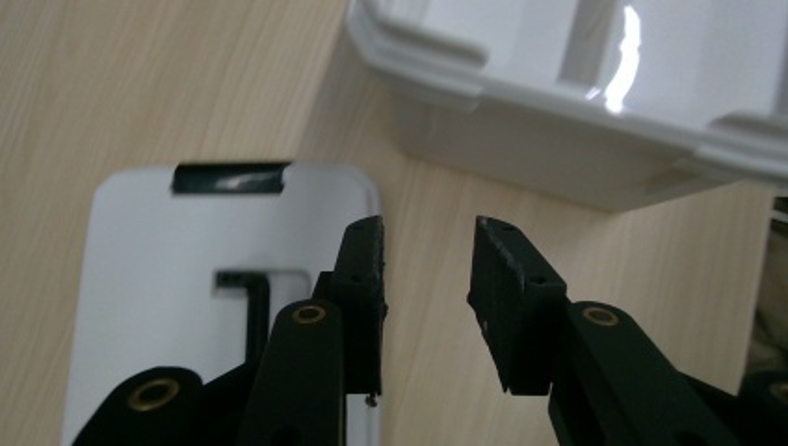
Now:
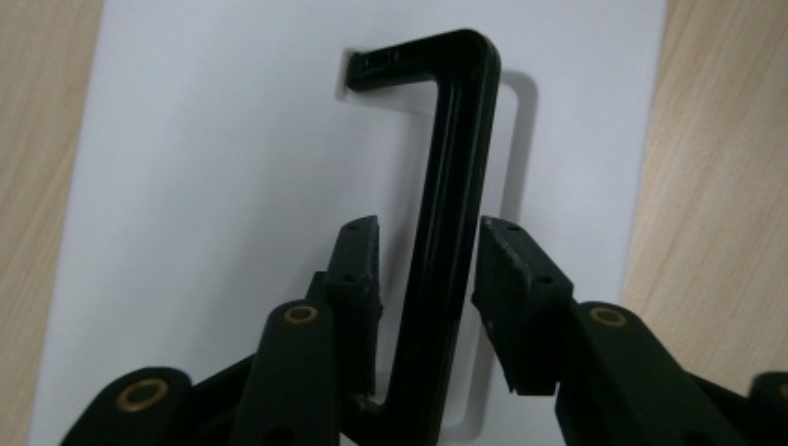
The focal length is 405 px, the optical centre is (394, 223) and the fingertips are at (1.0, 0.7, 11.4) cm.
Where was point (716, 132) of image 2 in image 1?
[430, 273]
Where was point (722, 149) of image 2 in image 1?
[434, 282]
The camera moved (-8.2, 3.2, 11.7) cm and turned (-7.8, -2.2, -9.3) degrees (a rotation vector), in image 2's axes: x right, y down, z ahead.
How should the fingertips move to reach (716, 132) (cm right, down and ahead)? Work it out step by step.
In image 1: (430, 273)
Lens distortion: small
Corrected for the turn = (430, 273) rotated by (7.8, 2.2, 9.3) degrees = (441, 224)
Parallax in x = 441 - 716 = -275 px
Pixels from centre = 441 - 394 = 47 px
Depth = (focal length * move right - pixels from centre * move ahead) / parallax = (405 * (-8.2) - 47 * 11.7) / (-275) = (-3321 - 549.9) / (-275) = -3870.9 / (-275) = 14.1 cm
Right of the camera: about 11.4 cm
Down from the camera: about -3.2 cm
From the fingertips = (right, down, depth) - fingertips = (11.4, -3.2, 14.1) - (1.0, 0.7, 11.4) = (10.4, -3.9, 2.7) cm
If I closed now, would that point be between the fingertips? no
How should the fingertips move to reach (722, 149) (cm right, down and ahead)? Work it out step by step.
In image 1: (434, 282)
Lens distortion: small
Corrected for the turn = (434, 282) rotated by (7.8, 2.2, 9.3) degrees = (444, 234)
Parallax in x = 444 - 722 = -278 px
Pixels from centre = 444 - 394 = 50 px
Depth = (focal length * move right - pixels from centre * move ahead) / parallax = (405 * (-8.2) - 50 * 11.7) / (-278) = (-3321 - 585) / (-278) = -3906 / (-278) = 14.1 cm
Right of the camera: about 11.6 cm
Down from the camera: about -2.6 cm
From the fingertips = (right, down, depth) - fingertips = (11.6, -2.6, 14.1) - (1.0, 0.7, 11.4) = (10.6, -3.3, 2.7) cm
If I closed now, would that point be between the fingertips? no
